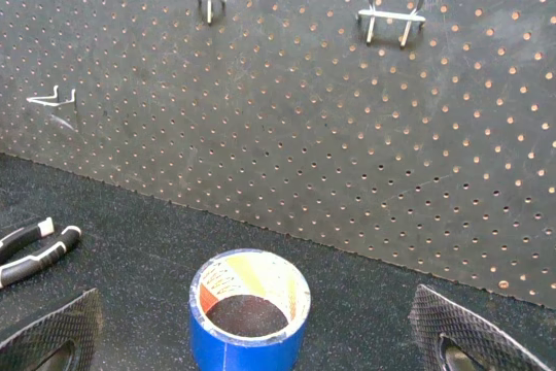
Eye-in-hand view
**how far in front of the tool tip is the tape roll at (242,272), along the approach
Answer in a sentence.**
The approach depth from the fingertips to the tape roll at (242,272) is about 14.9 centimeters.

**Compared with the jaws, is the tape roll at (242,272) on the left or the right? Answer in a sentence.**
For alignment with the tape roll at (242,272), the direction of travel is left.

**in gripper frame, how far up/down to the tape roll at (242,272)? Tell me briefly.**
It's 12.8 centimeters down.

